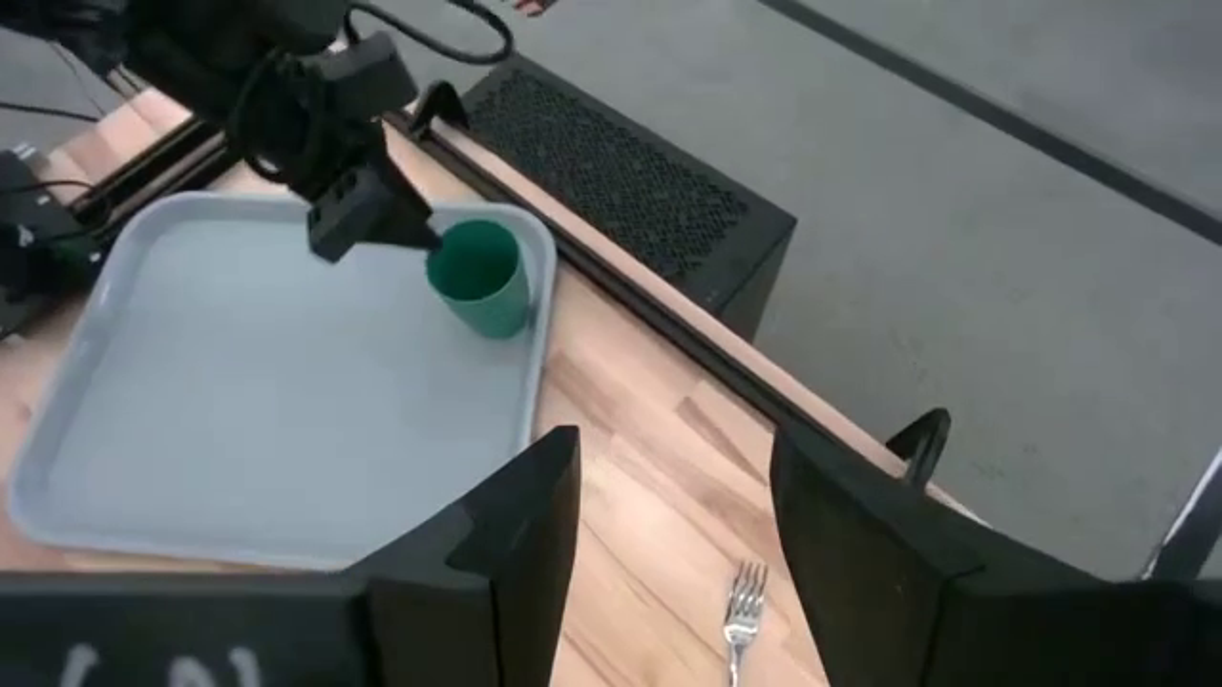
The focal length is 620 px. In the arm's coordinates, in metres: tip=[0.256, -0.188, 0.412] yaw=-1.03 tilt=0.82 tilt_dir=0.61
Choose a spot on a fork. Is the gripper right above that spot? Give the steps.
Fork: at (745, 609)
Spot straight below the gripper: (667, 608)
Gap right in the image: about 0.061 m
Gap up in the image: about -0.002 m
Image right, in the arm's axes = (cos(yaw), sin(yaw)) = (cos(-1.03), sin(-1.03)) = (0.515, -0.857)
Image up, in the arm's axes = (-sin(yaw), cos(yaw)) = (0.857, 0.515)
Move = gap right * image right + gap up * image up = 0.061 * (0.515, -0.857) + (-0.002) * (0.857, 0.515) = (0.030, -0.053) m
Goal = tip + move = (0.256, -0.188) + (0.030, -0.053) = (0.286, -0.241) m
Length of the move = sqrt(0.030^2 + (-0.053)^2) = 0.061 m
Lined up (within 0.02 m)? 0.061 >= 0.02, so no
